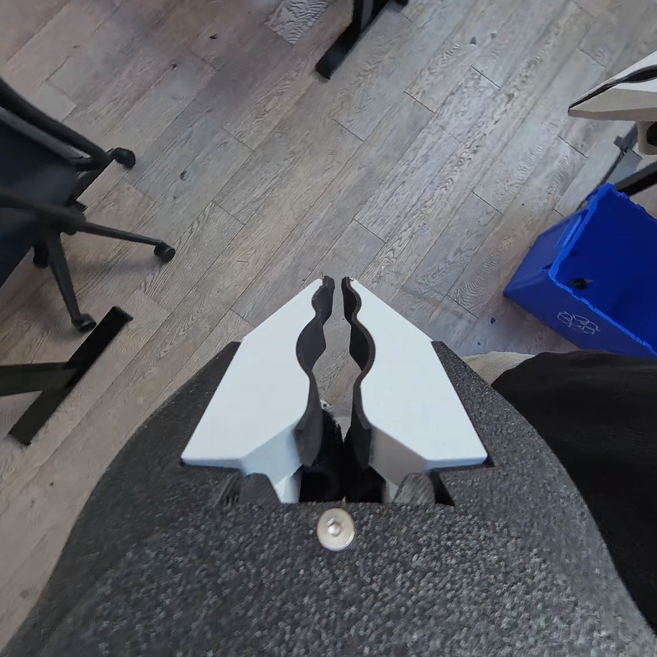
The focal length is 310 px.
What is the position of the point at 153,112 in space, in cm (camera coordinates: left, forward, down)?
(71.0, 124.9, -88.8)

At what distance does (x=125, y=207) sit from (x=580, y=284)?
6.088 ft

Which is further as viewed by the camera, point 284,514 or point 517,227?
point 517,227

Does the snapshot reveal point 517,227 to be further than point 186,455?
Yes

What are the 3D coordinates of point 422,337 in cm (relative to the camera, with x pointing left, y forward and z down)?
(-3.0, 9.7, 0.2)

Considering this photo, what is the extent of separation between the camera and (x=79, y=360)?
1.167m

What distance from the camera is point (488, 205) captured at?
1266mm

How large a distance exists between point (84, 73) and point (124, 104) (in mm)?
204

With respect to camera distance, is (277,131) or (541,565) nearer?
(541,565)

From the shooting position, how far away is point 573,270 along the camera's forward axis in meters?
1.258

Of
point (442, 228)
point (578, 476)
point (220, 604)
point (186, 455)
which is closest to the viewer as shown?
point (220, 604)

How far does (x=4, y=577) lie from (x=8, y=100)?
1.489 meters

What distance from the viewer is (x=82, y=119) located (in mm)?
1240

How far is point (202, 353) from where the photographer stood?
1207 mm

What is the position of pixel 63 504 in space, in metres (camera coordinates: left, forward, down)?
(0.936, 1.166, 0.621)

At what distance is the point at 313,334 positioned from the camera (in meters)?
0.102

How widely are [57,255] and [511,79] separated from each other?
6.399ft

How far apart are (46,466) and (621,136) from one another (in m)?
2.706

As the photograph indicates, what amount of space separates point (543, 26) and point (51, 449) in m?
2.709

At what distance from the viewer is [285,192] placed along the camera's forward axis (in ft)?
4.089

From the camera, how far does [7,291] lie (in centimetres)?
119.9

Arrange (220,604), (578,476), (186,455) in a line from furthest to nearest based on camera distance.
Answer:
(578,476) > (186,455) > (220,604)

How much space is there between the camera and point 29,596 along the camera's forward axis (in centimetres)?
114.8
